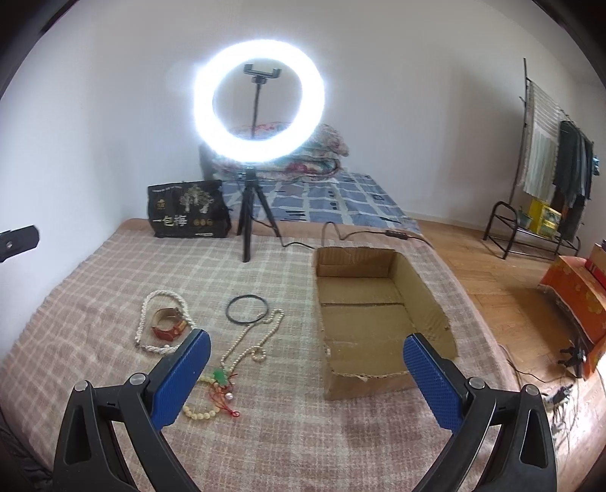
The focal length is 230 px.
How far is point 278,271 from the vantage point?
0.458m

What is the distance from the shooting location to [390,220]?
781 millimetres

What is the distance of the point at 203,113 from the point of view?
0.373m

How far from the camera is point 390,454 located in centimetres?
17.6

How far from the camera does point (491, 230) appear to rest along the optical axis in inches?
64.50

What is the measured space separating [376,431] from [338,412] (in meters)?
0.052

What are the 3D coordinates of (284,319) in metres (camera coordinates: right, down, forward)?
(-0.032, 0.087, 0.353)

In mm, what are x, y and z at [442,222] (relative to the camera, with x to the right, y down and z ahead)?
(1194, -349, 1745)

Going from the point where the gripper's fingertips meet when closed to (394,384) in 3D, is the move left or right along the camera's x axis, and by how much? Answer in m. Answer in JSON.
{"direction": "right", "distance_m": 0.097}

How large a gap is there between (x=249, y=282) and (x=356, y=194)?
0.824 m

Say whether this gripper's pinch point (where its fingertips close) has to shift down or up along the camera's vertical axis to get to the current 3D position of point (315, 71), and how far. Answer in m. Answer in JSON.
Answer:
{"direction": "up", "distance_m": 0.388}

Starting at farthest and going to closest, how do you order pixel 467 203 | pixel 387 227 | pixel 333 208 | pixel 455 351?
pixel 467 203
pixel 333 208
pixel 387 227
pixel 455 351

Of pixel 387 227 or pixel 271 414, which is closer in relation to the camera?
pixel 271 414

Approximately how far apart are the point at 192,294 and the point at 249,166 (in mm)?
288

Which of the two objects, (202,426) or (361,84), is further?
(361,84)

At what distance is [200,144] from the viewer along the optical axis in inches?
41.57

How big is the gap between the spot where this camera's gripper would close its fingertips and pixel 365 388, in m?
0.148

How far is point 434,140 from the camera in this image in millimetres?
1392

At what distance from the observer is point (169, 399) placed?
0.062 m

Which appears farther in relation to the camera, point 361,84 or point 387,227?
point 361,84

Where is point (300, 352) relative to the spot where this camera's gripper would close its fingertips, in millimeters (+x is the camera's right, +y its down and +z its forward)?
(-7, 84, 171)

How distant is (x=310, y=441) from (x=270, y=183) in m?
1.115

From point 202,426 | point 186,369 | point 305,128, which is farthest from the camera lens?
point 305,128

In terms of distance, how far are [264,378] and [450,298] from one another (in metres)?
0.369

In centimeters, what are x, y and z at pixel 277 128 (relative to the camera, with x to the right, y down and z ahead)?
(-14.1, -68.0, 103.7)

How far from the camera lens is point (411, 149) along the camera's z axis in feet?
4.802

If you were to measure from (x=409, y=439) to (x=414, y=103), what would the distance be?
1859 millimetres
